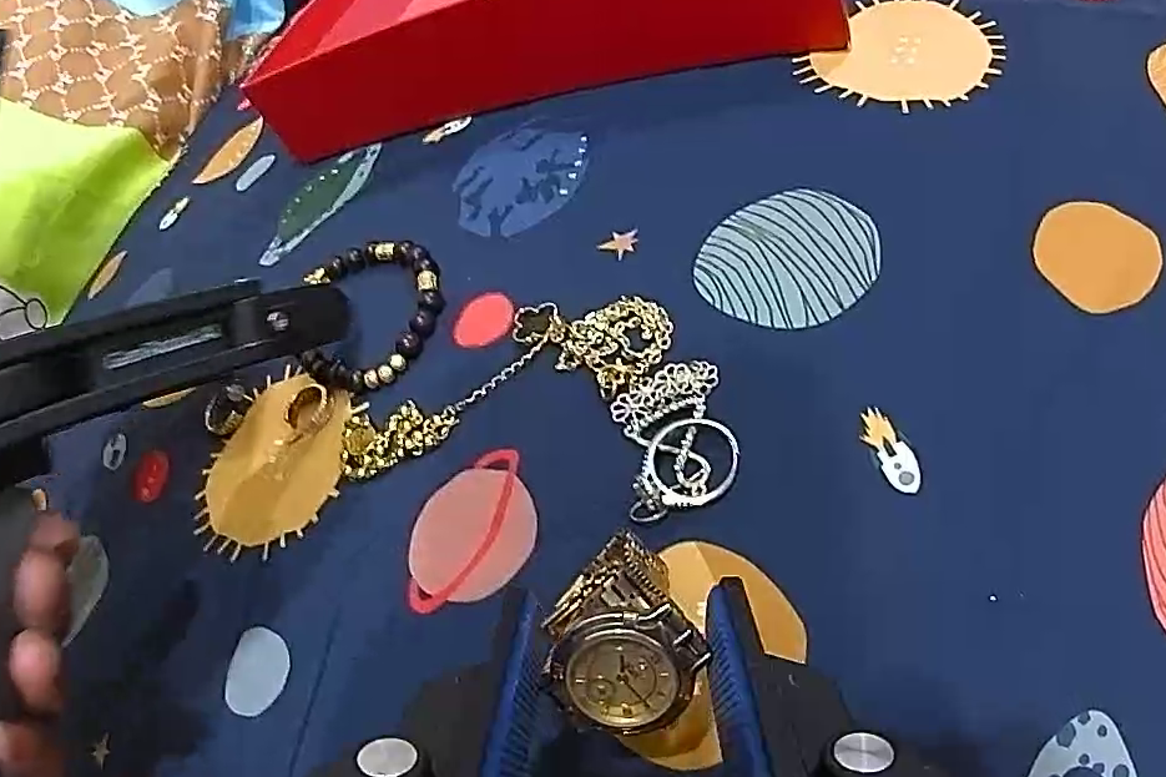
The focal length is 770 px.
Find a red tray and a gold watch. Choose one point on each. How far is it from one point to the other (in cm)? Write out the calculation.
Red tray: at (415, 35), depth: about 24.7 cm
Gold watch: at (622, 665), depth: about 12.5 cm
Difference in the image plane: about 19.5 cm
Depth difference = 24.7 - 12.5 = 12.2 cm
Distance = sqrt(difference in the image plane^2 + depth difference^2) = sqrt(19.5^2 + 12.2^2) = 23.0 cm
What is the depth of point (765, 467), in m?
0.17
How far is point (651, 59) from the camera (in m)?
0.25
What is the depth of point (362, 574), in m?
0.19
